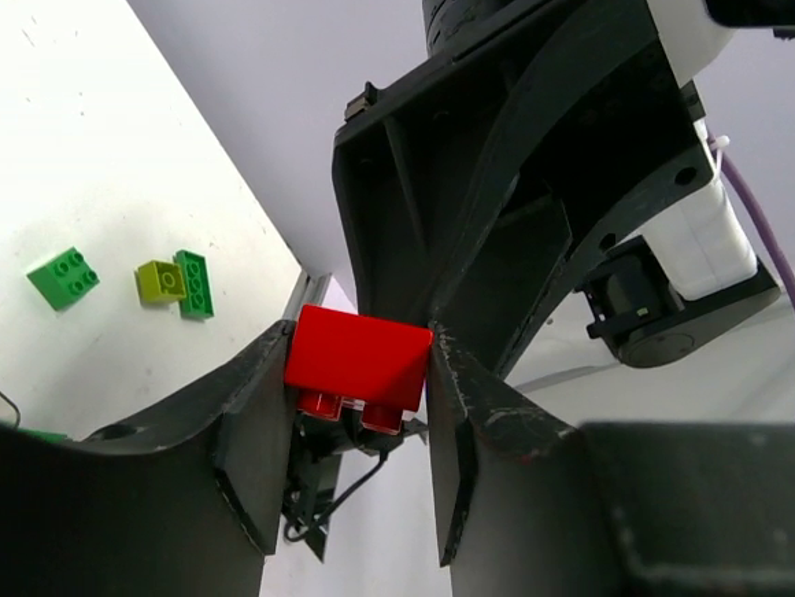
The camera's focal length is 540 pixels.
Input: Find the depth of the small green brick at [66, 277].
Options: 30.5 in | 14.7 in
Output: 14.7 in
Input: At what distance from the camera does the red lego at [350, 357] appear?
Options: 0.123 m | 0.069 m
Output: 0.123 m
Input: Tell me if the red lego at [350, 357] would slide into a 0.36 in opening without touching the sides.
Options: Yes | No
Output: No
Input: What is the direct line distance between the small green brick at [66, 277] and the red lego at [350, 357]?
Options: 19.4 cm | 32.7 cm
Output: 32.7 cm
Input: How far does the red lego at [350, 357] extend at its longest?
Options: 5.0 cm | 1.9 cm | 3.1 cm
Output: 3.1 cm
